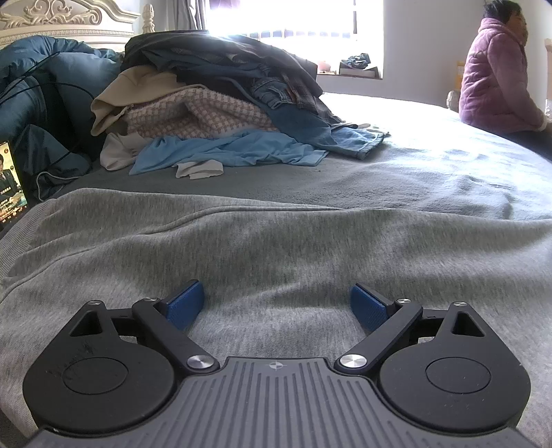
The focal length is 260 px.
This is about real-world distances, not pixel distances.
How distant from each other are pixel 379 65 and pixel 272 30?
124.0 cm

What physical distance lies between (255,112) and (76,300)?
1.342ft

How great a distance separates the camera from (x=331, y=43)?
2.233 metres

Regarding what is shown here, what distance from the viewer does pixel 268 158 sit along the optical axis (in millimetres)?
368

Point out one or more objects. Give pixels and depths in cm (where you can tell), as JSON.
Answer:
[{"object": "blue duvet", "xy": [41, 86]}, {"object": "grey sweatshirt", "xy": [276, 248], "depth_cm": 16.3}, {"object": "lit phone screen", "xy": [10, 183]}]

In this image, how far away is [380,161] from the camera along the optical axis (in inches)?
14.00

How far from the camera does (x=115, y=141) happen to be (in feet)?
1.356

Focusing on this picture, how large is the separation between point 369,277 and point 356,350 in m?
0.085

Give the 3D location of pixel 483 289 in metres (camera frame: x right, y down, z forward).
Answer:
(0.130, 0.040, 0.119)

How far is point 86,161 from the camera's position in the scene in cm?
41.1

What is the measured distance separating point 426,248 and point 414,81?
231.3cm

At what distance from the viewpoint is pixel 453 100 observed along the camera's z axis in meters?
1.255

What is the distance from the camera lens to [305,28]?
2171 mm

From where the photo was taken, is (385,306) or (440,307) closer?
(385,306)

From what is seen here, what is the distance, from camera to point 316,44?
2253 millimetres

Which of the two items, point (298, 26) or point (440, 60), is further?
point (298, 26)

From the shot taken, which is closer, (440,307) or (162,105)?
(440,307)

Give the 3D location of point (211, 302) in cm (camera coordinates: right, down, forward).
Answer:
(-3.6, 4.2, 13.4)
